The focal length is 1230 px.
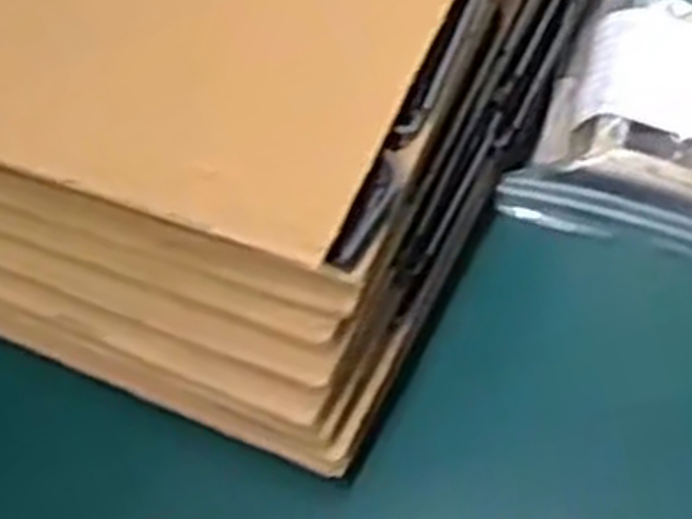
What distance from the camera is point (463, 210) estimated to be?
43.5 cm

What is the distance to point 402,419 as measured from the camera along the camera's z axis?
0.441 meters

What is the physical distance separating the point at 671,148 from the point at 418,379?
0.125 m

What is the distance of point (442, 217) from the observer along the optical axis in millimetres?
418

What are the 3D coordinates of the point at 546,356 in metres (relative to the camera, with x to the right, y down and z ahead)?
(0.074, 0.036, 0.446)

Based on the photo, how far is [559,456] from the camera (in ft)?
1.407

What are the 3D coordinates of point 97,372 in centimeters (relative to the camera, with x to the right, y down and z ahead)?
(-8.6, 4.0, 43.7)

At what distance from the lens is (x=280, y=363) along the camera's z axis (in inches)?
14.61

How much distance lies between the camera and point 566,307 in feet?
1.477

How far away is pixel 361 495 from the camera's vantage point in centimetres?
42.4

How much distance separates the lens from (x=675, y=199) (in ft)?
1.462

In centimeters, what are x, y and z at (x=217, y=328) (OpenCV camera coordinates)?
(-3.8, 2.1, 37.3)

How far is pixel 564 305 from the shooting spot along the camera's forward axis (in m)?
0.450

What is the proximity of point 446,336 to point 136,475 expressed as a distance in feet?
0.401
